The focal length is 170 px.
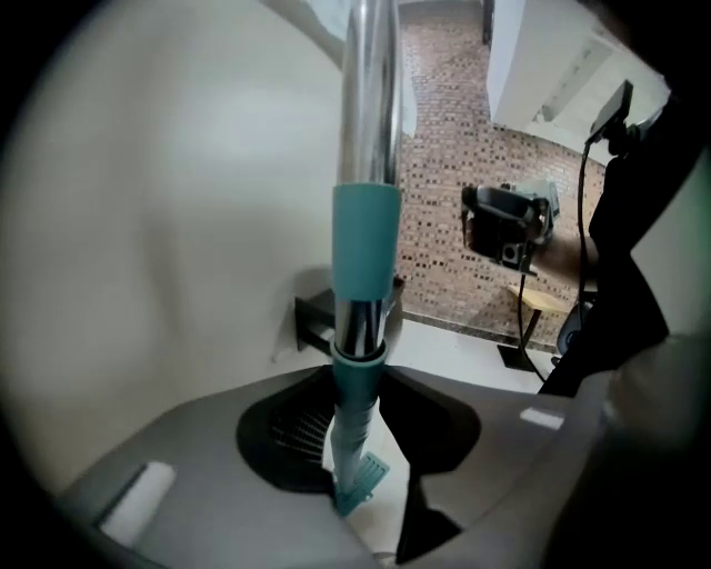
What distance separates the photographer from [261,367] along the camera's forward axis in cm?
16.5

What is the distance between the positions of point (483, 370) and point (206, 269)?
7.164 ft

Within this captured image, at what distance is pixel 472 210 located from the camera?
0.171 meters

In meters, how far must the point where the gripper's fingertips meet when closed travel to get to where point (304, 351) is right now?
0.156

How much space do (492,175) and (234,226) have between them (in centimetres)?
230.1

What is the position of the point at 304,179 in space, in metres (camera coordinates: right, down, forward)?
(-0.058, -0.119, 0.169)

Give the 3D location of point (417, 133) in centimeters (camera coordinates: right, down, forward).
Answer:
(72.1, -176.2, 151.1)

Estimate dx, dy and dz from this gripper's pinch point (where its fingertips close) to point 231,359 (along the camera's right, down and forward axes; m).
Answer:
(-0.127, 0.020, 0.020)

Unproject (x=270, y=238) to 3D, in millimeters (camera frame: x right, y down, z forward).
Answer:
(-83, -44, 150)

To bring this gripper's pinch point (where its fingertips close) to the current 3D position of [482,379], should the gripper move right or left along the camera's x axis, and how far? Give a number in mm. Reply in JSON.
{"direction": "right", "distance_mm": 1264}

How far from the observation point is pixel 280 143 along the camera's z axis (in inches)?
5.01

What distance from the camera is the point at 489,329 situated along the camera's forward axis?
1.817 m

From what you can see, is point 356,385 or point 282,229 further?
point 282,229

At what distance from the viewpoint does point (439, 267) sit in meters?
1.898

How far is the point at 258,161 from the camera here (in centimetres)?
11.6

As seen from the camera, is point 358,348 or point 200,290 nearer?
point 358,348

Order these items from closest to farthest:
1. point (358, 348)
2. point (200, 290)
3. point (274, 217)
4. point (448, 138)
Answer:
point (358, 348) < point (200, 290) < point (274, 217) < point (448, 138)

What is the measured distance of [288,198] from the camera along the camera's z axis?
15.6cm

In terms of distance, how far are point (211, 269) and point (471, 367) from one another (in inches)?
82.58

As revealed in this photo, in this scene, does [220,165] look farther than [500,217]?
No

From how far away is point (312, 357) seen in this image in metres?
0.252

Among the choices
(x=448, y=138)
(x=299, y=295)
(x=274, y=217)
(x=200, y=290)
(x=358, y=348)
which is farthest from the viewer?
(x=448, y=138)

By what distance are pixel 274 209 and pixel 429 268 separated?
2062mm

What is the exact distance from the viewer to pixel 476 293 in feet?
5.871

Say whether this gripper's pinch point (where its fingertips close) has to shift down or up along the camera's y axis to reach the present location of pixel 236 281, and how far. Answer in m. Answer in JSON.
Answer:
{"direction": "up", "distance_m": 0.055}

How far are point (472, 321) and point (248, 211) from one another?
8.085 ft

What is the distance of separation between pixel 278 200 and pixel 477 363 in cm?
217.3
